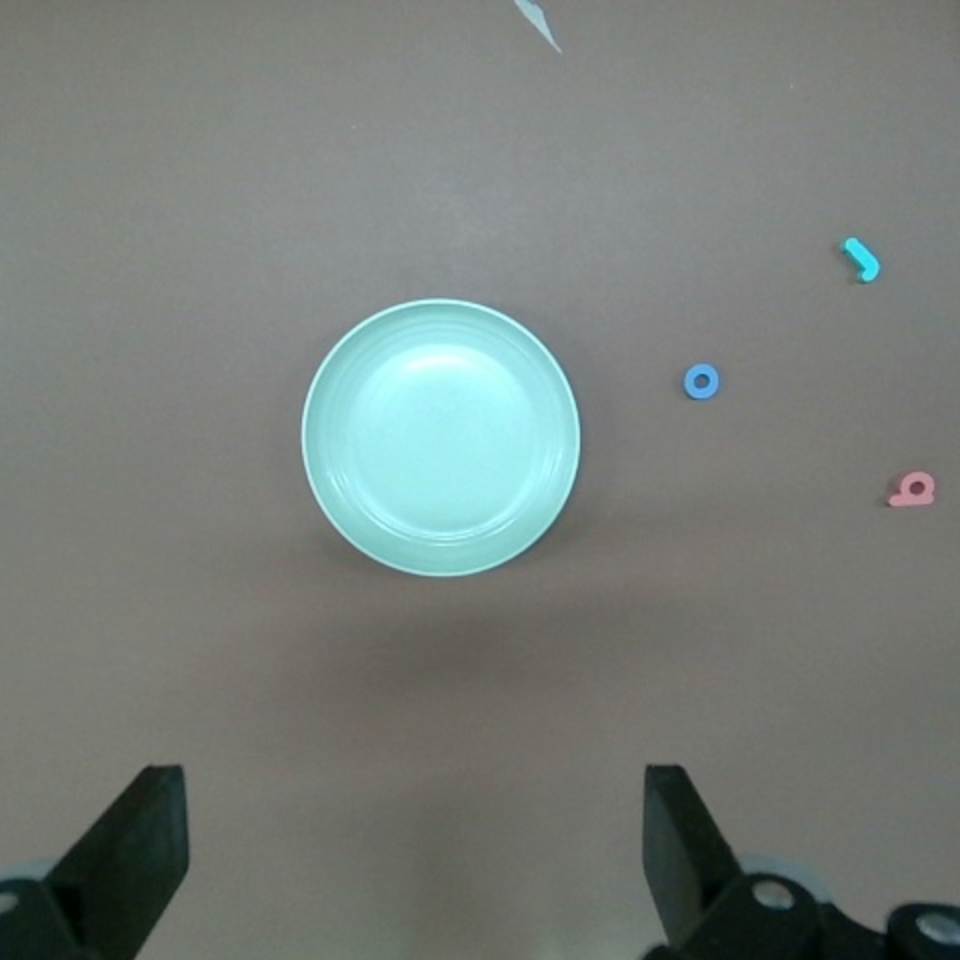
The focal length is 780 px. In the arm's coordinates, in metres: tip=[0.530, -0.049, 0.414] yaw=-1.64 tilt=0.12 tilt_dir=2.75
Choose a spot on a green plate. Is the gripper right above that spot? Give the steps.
Green plate: at (441, 435)
Spot straight below the gripper: (474, 456)
Error right in the picture ≈ -0.024 m
Error up in the picture ≈ 0.016 m
Picture right, in the arm's axes = (cos(yaw), sin(yaw)) = (cos(-1.64), sin(-1.64)) = (-0.069, -0.998)
Picture up, in the arm's axes = (-sin(yaw), cos(yaw)) = (0.998, -0.069)
Move = error right × picture right + error up × picture up = -0.024 × (-0.069, -0.998) + 0.016 × (0.998, -0.069) = (0.018, 0.023) m
Target = tip + move = (0.530, -0.049) + (0.018, 0.023) = (0.548, -0.026) m
Length of the move = √(0.018² + 0.023²) = 0.029 m
Lined up (within 0.02 m)? 0.029 ≥ 0.02, so no
